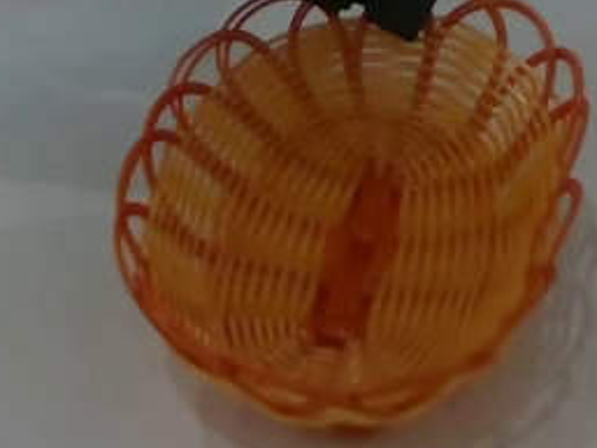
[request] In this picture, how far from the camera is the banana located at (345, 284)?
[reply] Not found.
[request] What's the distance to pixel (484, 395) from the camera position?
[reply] Roughly 38.2 cm.
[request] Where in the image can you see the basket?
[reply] (354, 224)
